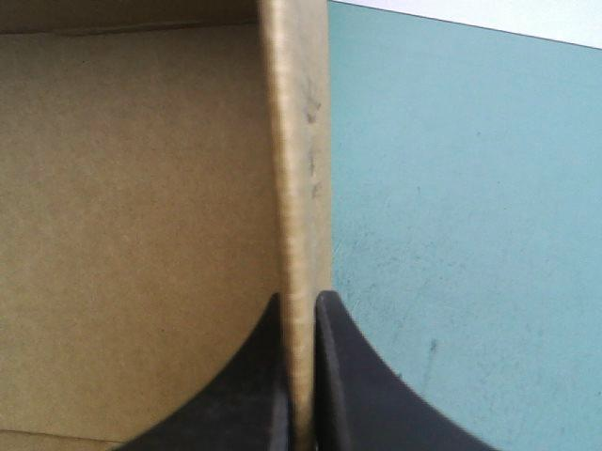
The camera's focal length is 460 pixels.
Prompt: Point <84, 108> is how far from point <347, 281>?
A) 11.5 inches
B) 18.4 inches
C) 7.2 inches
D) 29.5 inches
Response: A)

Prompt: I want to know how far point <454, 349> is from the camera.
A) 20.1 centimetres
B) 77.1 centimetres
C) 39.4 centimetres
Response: C)

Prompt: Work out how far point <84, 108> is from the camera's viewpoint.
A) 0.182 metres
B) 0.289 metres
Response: A)

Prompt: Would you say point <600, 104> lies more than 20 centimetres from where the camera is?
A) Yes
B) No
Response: A)

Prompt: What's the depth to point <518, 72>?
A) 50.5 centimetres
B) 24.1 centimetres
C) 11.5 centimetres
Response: A)

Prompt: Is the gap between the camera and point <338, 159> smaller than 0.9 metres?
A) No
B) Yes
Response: B)

